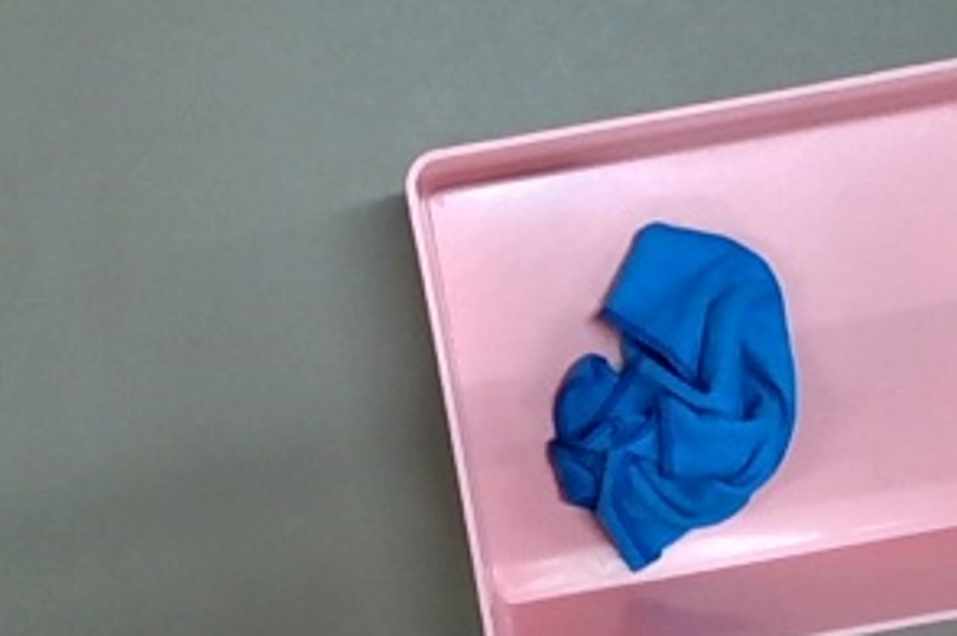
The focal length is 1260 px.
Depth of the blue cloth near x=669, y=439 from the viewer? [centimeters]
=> Roughly 59.9 cm from the viewpoint.
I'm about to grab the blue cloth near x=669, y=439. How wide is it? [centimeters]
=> That'd be about 10.7 cm.
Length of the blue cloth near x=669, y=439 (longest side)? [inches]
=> I'd guess 6.2 in.
